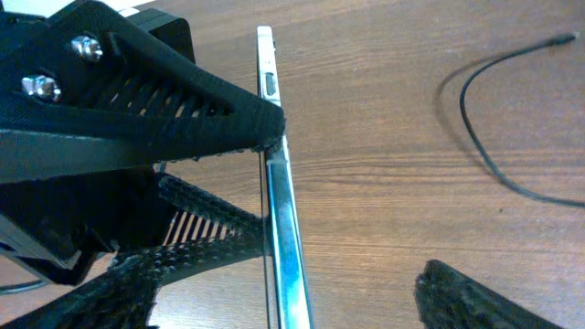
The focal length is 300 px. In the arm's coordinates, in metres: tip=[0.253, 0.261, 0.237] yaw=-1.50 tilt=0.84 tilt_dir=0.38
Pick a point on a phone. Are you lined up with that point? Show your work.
Phone: at (279, 192)
Spot straight below the gripper: (365, 276)
Gap right in the picture: about 0.004 m
Gap up in the picture: about 0.021 m
Picture right, in the arm's axes = (cos(yaw), sin(yaw)) = (cos(-1.50), sin(-1.50)) = (0.071, -0.997)
Picture up, in the arm's axes = (-sin(yaw), cos(yaw)) = (0.997, 0.071)
Move = gap right * picture right + gap up * picture up = 0.004 * (0.071, -0.997) + 0.021 * (0.997, 0.071) = (0.021, -0.002) m
Target = tip + move = (0.253, 0.261) + (0.021, -0.002) = (0.274, 0.259) m
Length of the move = sqrt(0.021^2 + (-0.002)^2) = 0.021 m
Lined up (within 0.02 m)? 0.021 >= 0.02, so no
